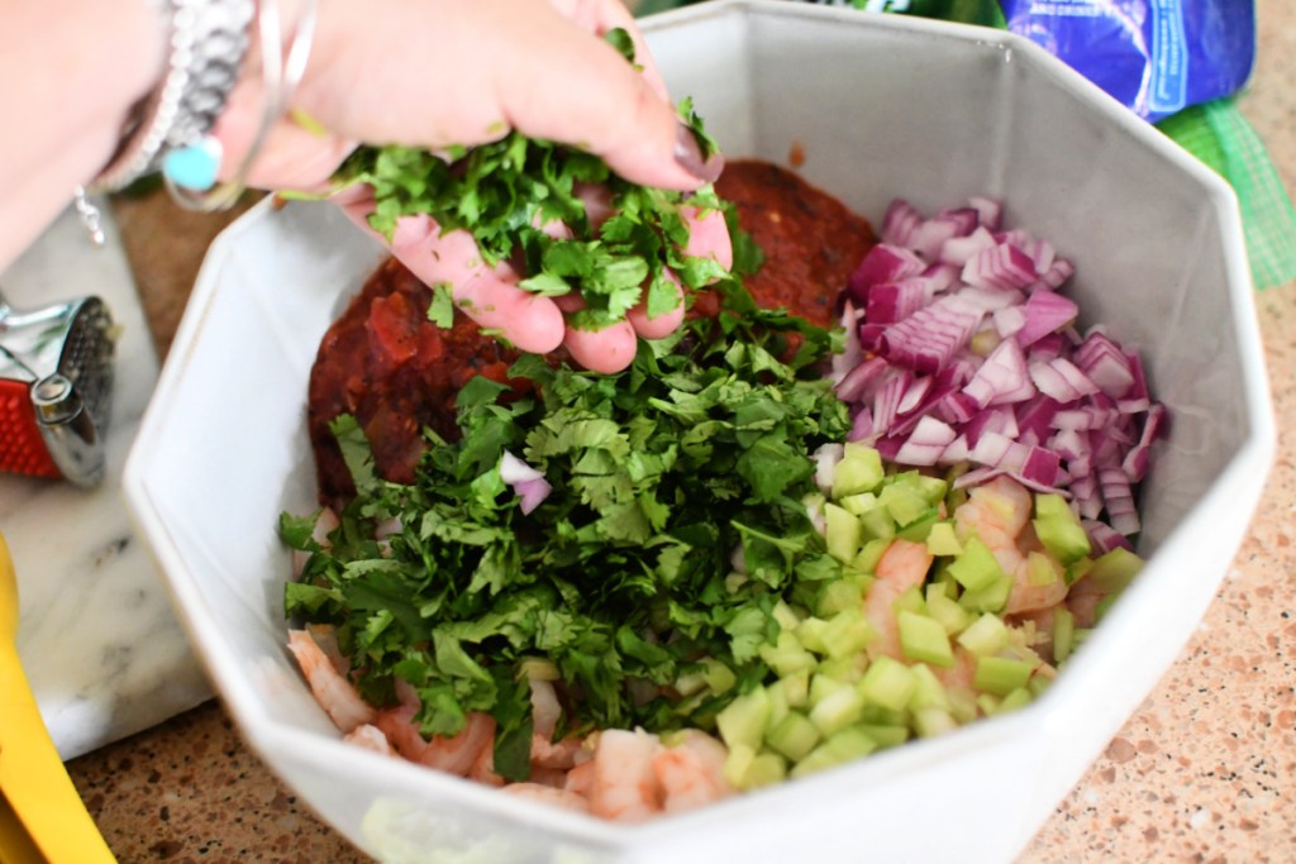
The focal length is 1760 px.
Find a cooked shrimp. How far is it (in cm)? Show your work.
Position in the image: (891, 588)
Edge pixels: (873, 655), (909, 540)
Size in the image = √((909 - 873)² + (655 - 540)²) = 121 px
Physical size ≈ 3.2 cm
Depth = focal length · physical size / size in the image = 1760 · 3.2 / 121 = 46.5 cm
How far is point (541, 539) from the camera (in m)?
0.496
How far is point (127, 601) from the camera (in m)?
0.541
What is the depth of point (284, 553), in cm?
51.0
